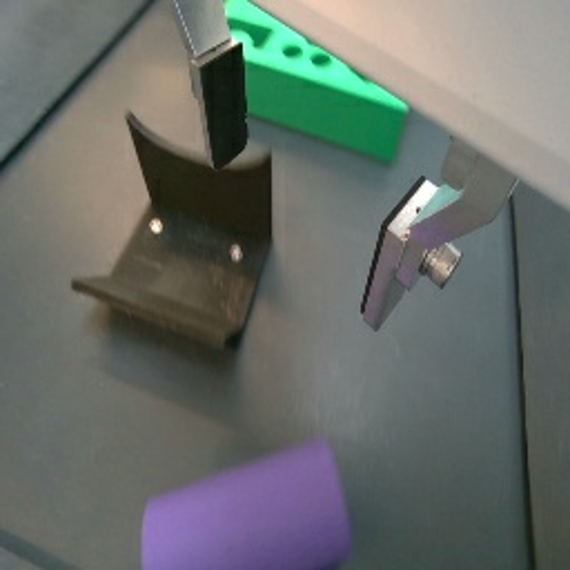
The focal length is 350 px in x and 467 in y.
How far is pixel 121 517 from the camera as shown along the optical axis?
215 millimetres

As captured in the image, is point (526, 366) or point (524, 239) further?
point (524, 239)

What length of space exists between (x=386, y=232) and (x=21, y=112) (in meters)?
0.424

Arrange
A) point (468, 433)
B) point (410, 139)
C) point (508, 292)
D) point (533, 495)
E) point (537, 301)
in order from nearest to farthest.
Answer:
1. point (533, 495)
2. point (468, 433)
3. point (537, 301)
4. point (508, 292)
5. point (410, 139)

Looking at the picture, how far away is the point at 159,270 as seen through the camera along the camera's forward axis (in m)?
0.290

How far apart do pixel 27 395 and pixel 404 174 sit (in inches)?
14.04

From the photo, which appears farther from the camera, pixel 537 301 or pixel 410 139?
pixel 410 139

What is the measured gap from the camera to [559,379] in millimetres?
229

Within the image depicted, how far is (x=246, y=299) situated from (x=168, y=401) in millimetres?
81

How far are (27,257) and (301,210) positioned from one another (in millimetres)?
248

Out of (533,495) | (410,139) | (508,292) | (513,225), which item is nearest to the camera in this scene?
(533,495)

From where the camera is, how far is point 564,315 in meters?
0.246

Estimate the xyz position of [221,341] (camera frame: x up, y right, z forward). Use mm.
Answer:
(-28, -37, 228)

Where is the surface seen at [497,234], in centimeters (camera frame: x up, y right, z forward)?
(3.5, 20.2, 31.7)

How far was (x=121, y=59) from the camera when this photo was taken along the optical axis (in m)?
0.448

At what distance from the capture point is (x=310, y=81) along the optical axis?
1.120 feet

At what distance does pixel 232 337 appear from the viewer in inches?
10.61

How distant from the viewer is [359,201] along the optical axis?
33.5 cm

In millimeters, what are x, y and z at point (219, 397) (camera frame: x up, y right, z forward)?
(-61, -42, 249)

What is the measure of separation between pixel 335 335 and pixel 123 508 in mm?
170

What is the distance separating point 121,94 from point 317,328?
1.068ft

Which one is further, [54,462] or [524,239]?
[524,239]

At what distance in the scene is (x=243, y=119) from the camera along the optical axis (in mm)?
164
